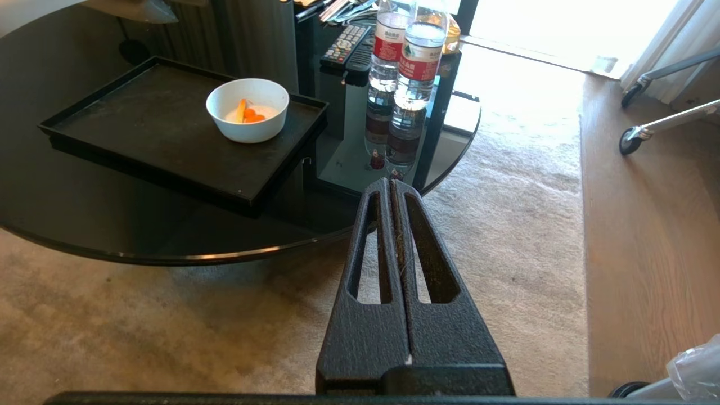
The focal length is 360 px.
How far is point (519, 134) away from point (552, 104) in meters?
0.308

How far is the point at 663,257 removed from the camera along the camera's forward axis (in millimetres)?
1032

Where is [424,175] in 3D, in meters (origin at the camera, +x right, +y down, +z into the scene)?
(0.094, -0.046, 0.544)

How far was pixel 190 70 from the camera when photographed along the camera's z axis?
66.5 centimetres

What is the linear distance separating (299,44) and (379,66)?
236 mm

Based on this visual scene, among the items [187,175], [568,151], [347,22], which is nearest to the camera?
[187,175]

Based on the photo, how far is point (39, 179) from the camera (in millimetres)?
477

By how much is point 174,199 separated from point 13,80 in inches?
17.11

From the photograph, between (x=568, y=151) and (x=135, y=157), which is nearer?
(x=135, y=157)

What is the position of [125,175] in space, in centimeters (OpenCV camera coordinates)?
(-32.7, -4.3, 49.5)

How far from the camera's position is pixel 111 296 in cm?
82.4

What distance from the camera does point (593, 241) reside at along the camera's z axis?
1.048 m

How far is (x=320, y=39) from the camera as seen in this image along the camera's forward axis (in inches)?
31.64

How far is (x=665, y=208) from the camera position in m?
1.161

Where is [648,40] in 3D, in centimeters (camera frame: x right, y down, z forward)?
(122.3, -71.2, 152.6)

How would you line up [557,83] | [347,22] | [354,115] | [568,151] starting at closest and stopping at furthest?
1. [354,115]
2. [347,22]
3. [568,151]
4. [557,83]

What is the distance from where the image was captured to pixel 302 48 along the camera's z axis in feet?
2.531

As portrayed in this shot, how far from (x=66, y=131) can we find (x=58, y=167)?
0.257ft

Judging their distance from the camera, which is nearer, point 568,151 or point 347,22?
point 347,22

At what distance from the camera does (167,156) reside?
52.0 centimetres

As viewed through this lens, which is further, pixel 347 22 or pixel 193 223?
pixel 347 22

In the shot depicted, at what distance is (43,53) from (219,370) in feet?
2.320

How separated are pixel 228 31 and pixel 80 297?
690 mm
